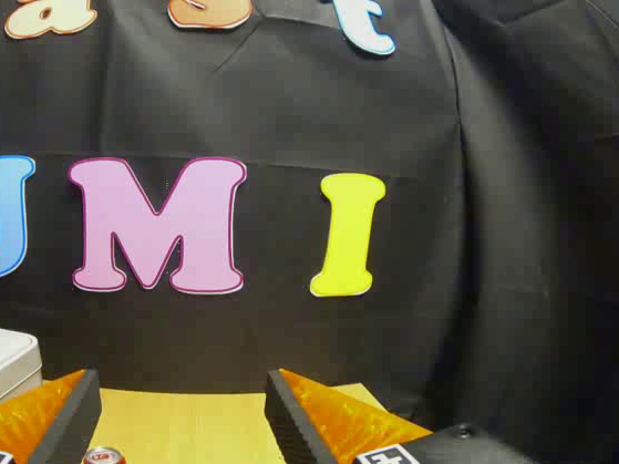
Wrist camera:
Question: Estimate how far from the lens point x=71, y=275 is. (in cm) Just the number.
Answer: 60.1

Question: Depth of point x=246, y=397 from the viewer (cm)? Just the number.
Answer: 79.2

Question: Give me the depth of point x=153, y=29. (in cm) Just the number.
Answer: 62.6

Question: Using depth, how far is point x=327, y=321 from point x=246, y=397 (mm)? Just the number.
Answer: 289

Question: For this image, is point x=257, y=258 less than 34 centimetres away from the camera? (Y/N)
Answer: N.

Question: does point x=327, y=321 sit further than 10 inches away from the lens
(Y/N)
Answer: Y.

